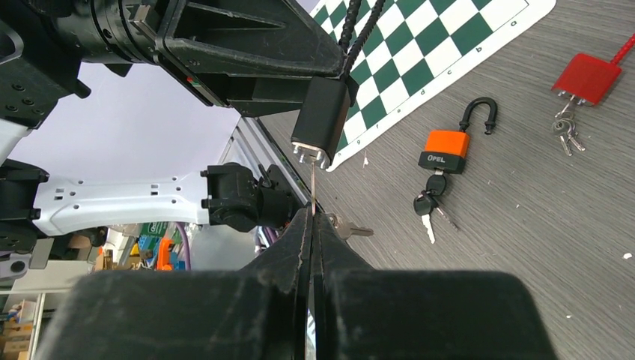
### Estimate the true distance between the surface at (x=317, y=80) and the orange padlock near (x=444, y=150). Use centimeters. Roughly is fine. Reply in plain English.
A string stretched from the surface at (x=317, y=80) to the orange padlock near (x=444, y=150) would measure 24 centimetres.

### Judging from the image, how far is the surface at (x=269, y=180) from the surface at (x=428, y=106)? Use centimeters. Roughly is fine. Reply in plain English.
The 3D distance between the surface at (x=269, y=180) and the surface at (x=428, y=106) comes to 31 centimetres.

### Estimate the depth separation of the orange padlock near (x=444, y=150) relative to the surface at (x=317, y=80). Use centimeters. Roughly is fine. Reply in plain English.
Compared with the surface at (x=317, y=80), the orange padlock near (x=444, y=150) is farther from the lens by 20 centimetres.

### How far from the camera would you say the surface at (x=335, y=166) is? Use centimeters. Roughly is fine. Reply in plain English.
Seen from the camera, the surface at (x=335, y=166) lies at a depth of 49 centimetres.

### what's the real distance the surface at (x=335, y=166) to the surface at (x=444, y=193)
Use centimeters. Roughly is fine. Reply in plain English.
A string stretched from the surface at (x=335, y=166) to the surface at (x=444, y=193) would measure 18 centimetres.

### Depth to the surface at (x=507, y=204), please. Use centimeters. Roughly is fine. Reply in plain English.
The camera is separated from the surface at (x=507, y=204) by 30 centimetres.

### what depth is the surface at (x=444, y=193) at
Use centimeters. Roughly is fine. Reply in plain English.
The range from the camera to the surface at (x=444, y=193) is 35 centimetres.

